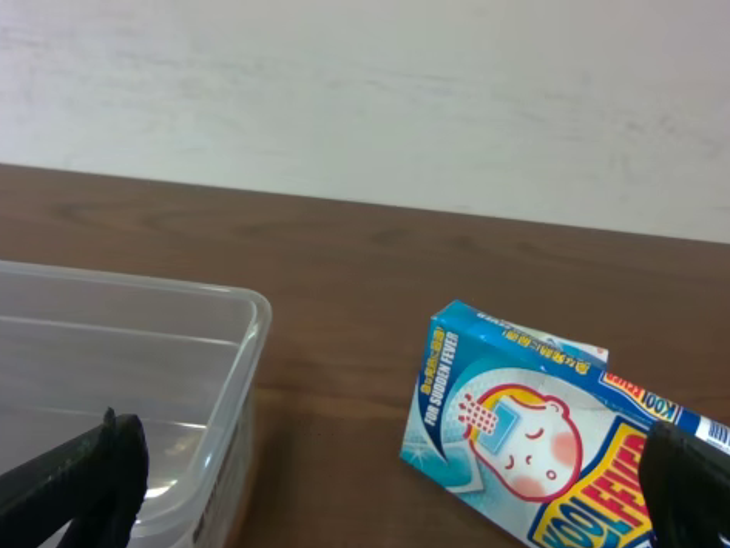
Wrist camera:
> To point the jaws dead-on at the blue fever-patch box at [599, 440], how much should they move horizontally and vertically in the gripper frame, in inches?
3.5 inches to the right, 3.3 inches down
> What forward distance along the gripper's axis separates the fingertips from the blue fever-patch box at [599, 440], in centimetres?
9.6 centimetres
